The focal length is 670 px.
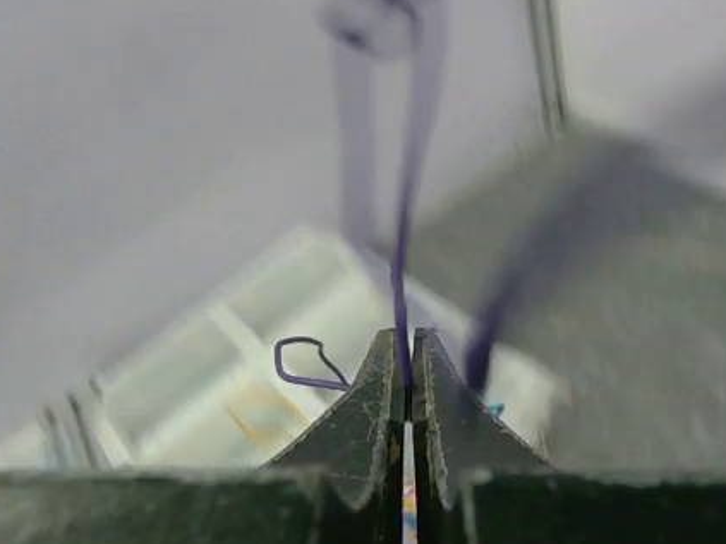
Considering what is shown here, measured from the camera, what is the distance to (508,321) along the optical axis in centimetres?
71.1

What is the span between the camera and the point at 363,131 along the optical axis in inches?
33.84

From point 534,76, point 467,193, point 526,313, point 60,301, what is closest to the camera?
point 526,313

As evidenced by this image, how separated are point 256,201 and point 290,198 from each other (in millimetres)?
45

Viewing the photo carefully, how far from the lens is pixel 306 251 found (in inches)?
31.72

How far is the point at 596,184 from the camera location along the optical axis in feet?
2.670

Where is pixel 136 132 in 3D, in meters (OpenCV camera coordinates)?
(-0.235, -0.145, 0.719)

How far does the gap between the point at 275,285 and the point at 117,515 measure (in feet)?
2.513

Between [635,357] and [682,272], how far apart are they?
0.121m

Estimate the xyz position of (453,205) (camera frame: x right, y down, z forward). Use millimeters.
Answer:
(120, -87, 868)

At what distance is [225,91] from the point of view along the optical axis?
2.440 ft

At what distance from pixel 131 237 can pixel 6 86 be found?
20.3 cm

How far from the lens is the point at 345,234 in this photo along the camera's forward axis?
0.933 metres

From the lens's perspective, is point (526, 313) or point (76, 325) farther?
point (76, 325)

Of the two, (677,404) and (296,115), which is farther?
(296,115)

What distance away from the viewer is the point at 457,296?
2.492ft

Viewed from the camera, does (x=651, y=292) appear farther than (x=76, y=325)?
No

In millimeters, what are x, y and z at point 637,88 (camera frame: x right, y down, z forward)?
(350, -234, 824)

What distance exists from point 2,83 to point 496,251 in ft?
1.744

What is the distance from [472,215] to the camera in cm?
84.4

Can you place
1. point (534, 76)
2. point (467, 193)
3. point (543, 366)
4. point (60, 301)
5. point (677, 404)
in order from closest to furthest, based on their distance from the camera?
point (677, 404)
point (543, 366)
point (60, 301)
point (467, 193)
point (534, 76)

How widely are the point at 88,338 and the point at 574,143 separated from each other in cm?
66.0

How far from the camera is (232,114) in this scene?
76.2 centimetres
